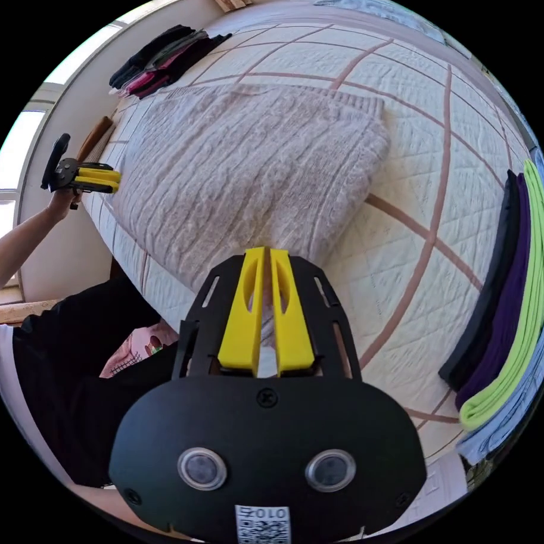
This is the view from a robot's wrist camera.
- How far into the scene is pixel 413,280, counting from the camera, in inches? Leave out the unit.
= 5.3
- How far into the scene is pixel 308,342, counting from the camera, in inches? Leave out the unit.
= 2.6
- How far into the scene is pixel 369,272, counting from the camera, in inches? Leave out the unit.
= 5.8
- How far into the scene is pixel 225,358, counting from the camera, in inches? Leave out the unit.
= 2.4
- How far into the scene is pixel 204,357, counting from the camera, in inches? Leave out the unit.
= 2.4
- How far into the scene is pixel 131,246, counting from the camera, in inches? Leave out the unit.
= 9.5
